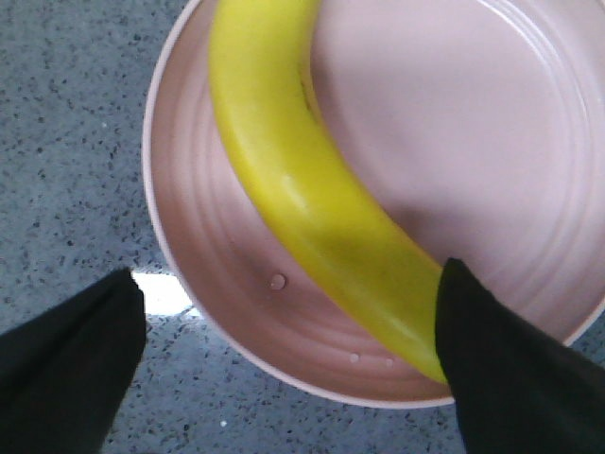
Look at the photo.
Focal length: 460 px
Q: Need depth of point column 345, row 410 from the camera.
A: 20.3 cm
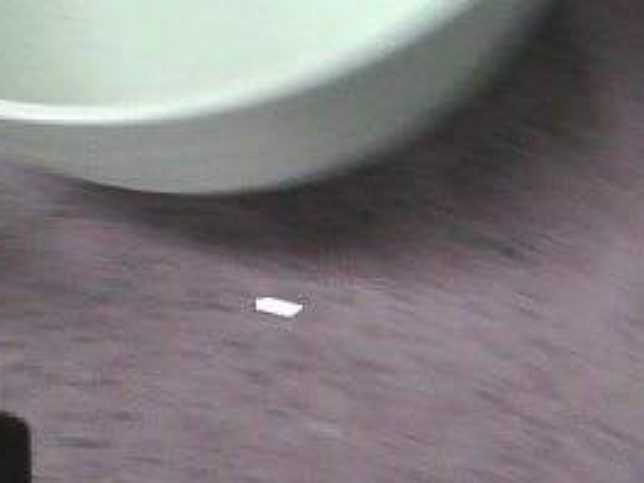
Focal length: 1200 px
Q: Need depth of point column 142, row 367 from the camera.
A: 29.3 cm
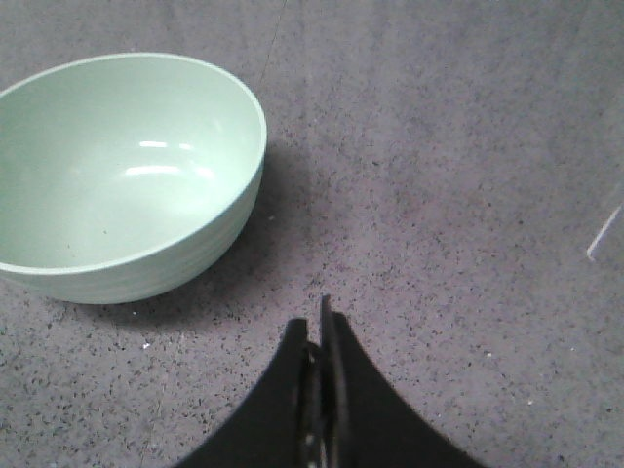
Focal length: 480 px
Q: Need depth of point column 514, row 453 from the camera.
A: 26.6 cm
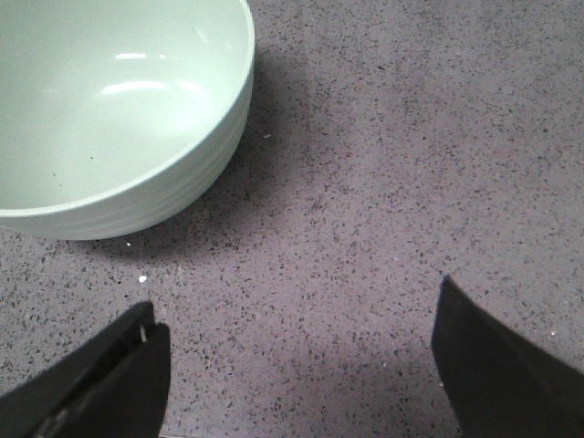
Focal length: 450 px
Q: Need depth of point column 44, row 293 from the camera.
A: 27.7 cm
